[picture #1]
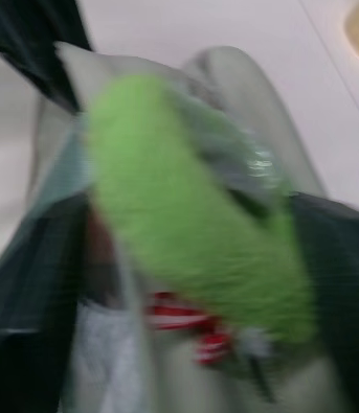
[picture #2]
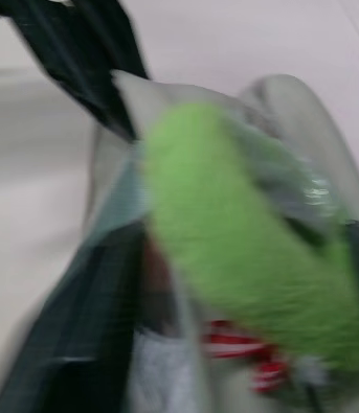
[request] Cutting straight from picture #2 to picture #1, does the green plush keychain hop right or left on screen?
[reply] Left
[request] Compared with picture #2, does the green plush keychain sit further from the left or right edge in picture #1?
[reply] Right
